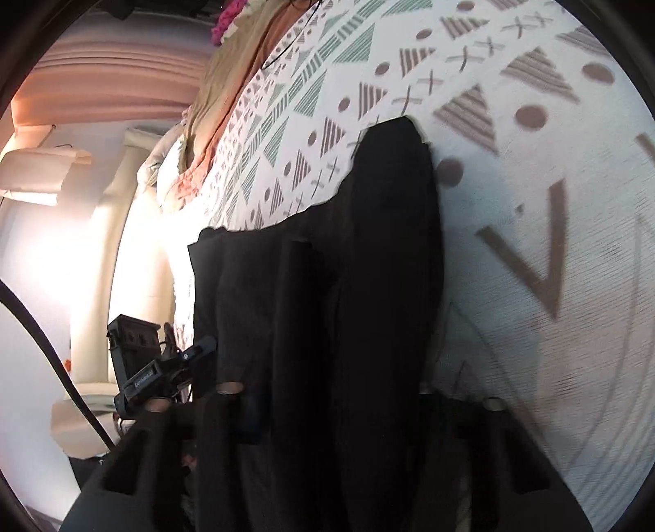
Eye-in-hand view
camera range to the surface at [510, 203]: 3.1 in
sensor-to-surface at [175, 119] distance: 50.2 in
depth at the surface at [126, 140]: 49.8 in
